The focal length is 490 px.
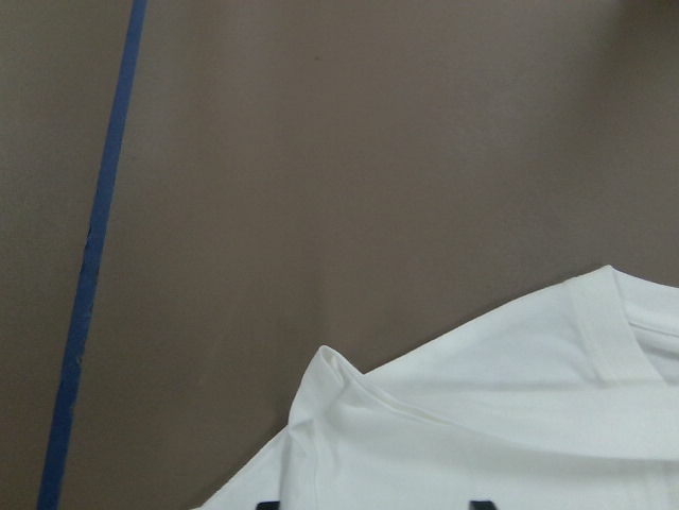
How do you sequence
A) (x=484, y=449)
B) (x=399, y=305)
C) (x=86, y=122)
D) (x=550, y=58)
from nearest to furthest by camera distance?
(x=484, y=449) < (x=399, y=305) < (x=86, y=122) < (x=550, y=58)

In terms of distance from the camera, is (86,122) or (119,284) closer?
(119,284)

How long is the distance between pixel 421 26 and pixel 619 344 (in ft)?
0.764

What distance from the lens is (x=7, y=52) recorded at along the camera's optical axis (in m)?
0.318

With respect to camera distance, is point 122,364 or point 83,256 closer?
point 122,364

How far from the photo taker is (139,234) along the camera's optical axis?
276 millimetres

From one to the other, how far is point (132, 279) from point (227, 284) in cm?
5.1

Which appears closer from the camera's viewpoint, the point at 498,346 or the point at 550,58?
the point at 498,346

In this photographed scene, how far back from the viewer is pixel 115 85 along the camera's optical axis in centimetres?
31.0

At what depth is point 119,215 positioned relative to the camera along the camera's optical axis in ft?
0.917

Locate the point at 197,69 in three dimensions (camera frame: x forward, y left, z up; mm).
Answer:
(316, 91, 120)

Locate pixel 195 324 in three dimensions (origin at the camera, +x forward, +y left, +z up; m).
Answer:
(0.258, 0.076, -0.035)

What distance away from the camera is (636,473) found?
0.773 feet

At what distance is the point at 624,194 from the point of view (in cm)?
28.9

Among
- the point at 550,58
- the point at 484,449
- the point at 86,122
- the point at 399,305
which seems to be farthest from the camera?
the point at 550,58

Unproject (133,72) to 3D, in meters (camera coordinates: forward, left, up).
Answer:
(0.314, 0.132, 0.118)

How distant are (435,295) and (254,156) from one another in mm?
134

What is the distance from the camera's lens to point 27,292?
0.263m

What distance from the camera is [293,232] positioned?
27.8 cm

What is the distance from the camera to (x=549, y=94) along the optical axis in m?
0.314

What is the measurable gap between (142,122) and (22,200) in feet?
0.266

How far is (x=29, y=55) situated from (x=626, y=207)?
383 millimetres

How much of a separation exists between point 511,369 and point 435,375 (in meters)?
0.040
